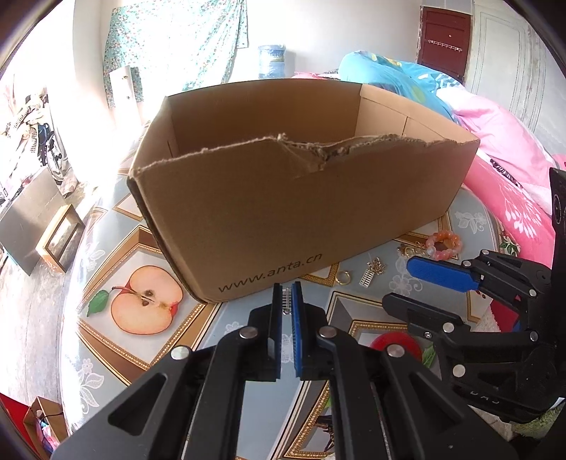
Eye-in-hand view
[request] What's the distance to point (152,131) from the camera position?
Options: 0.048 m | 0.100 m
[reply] 0.100 m
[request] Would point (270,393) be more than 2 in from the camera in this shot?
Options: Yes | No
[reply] Yes
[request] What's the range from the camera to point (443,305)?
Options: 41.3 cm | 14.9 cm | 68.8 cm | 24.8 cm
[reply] 14.9 cm
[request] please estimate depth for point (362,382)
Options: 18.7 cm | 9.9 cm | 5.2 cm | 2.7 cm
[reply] 5.2 cm
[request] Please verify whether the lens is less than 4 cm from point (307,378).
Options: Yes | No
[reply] No
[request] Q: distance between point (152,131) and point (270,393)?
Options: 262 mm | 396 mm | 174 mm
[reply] 174 mm
